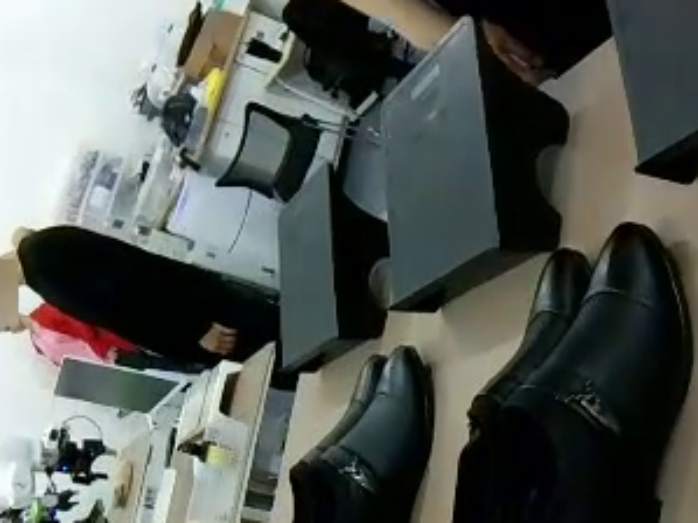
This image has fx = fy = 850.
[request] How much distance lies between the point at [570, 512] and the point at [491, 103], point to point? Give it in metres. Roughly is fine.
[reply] 0.41 meters
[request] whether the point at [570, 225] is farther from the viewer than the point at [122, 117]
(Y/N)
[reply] N
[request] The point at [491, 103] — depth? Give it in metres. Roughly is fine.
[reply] 0.76 meters
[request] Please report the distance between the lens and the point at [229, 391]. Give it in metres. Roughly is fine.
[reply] 2.47 meters
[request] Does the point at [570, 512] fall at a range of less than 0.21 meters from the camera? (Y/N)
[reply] N
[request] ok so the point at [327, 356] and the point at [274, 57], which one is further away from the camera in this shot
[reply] The point at [274, 57]
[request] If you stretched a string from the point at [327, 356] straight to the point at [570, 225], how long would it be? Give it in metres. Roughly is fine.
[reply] 0.54 meters
